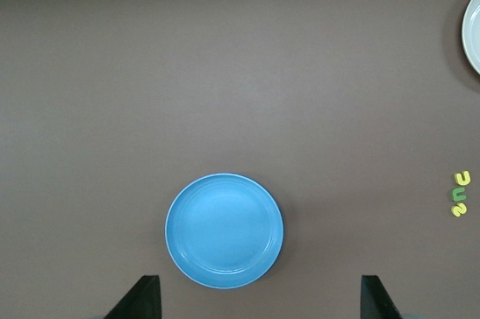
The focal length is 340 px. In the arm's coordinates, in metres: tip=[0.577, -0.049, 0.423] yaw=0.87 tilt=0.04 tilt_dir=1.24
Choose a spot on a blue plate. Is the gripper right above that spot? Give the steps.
Blue plate: pixel (223, 222)
Going straight down, the gripper lands at: (269, 171)
Error right in the image ~ -0.082 m
Error up in the image ~ -0.086 m
Image right, in the arm's axes = (cos(yaw), sin(yaw)) = (cos(0.87), sin(0.87)) = (0.645, 0.764)
Image up, in the arm's axes = (-sin(yaw), cos(yaw)) = (-0.764, 0.645)
Move = error right * image right + error up * image up = -0.082 * (0.645, 0.764) + (-0.086) * (-0.764, 0.645) = (0.013, -0.118) m
New position = tip + move = (0.577, -0.049) + (0.013, -0.118) = (0.590, -0.167) m
Distance to move = sqrt(0.013**2 + (-0.118)**2) = 0.119 m
Lined up (within 0.02 m)? 0.119 >= 0.02, so no
